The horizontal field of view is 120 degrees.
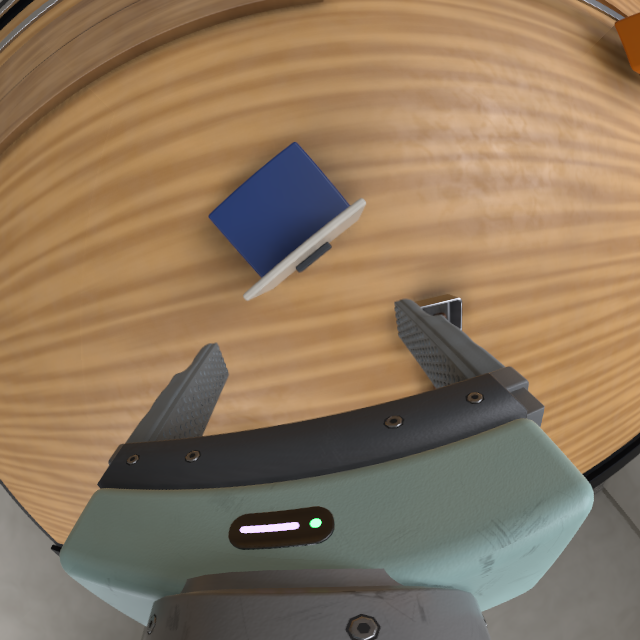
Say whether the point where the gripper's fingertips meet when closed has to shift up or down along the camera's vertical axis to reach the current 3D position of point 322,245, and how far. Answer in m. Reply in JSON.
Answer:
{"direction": "up", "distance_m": 0.090}

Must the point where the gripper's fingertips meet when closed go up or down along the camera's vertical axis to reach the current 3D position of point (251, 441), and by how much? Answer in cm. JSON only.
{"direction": "down", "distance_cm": 1.8}

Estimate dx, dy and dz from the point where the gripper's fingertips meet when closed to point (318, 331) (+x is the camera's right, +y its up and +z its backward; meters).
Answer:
(0.005, -0.006, -0.295)

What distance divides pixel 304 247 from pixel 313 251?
2.21 inches

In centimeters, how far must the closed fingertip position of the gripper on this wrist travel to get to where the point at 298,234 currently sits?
22.7

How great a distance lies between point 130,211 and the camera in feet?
1.31

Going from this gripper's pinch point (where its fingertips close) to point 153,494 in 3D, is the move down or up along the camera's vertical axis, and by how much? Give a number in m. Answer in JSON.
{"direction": "down", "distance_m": 0.028}

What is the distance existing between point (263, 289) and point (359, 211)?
0.12 meters

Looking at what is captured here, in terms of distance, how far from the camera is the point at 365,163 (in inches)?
15.69

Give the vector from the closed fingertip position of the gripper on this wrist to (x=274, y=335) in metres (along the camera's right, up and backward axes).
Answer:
(-0.065, -0.012, -0.294)

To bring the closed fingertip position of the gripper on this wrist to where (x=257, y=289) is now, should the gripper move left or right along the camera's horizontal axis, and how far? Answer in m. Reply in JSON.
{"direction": "left", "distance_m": 0.051}

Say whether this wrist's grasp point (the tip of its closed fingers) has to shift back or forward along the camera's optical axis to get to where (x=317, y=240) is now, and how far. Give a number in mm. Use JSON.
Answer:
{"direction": "forward", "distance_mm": 80}

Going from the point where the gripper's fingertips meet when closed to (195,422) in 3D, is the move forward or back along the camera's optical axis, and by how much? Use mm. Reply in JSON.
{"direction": "back", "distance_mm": 56}

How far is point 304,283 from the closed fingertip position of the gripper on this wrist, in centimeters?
27.8

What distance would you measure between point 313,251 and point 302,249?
2.22 inches

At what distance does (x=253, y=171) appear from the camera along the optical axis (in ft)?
1.30

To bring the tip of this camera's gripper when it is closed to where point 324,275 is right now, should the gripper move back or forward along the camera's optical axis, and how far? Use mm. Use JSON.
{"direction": "forward", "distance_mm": 266}

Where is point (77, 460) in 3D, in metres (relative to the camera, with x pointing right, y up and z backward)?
(-0.648, -0.376, -0.573)

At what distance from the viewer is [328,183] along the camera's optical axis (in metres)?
0.36

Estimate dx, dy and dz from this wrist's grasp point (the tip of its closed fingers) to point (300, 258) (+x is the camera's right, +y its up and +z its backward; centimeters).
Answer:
(-1.1, 7.1, -10.2)
